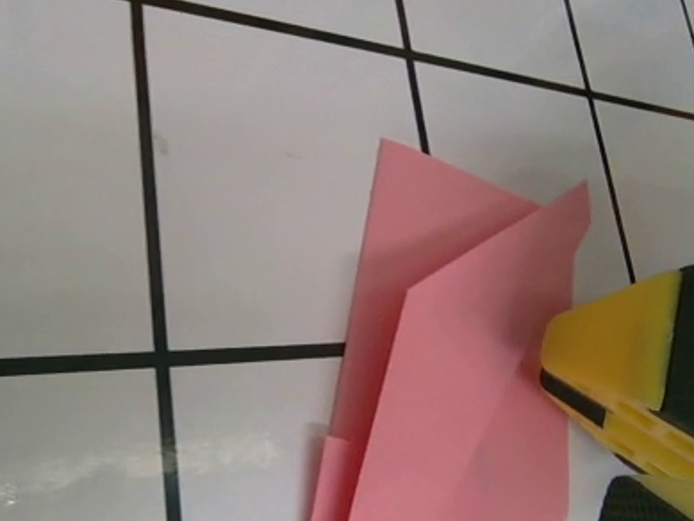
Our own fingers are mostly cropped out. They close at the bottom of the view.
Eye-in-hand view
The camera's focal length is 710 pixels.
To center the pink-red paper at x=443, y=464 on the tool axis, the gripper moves 5 cm right and 7 cm down.
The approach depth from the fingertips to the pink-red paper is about 9 cm.
